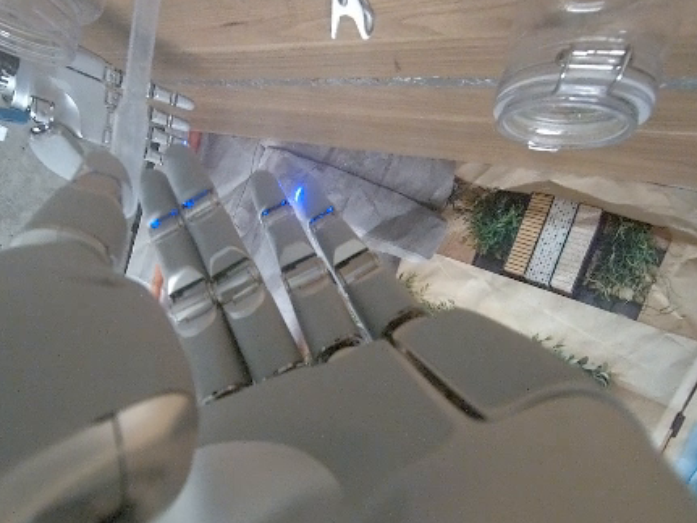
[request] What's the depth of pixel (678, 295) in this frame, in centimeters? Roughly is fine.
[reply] 55 cm
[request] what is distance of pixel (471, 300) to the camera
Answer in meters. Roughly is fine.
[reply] 0.62 m
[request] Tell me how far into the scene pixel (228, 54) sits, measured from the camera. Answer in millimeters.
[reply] 443 mm
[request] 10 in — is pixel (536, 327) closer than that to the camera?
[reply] no
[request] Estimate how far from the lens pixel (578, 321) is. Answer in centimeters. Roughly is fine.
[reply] 59 cm
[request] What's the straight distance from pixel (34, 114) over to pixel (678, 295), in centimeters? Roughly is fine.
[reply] 78 cm
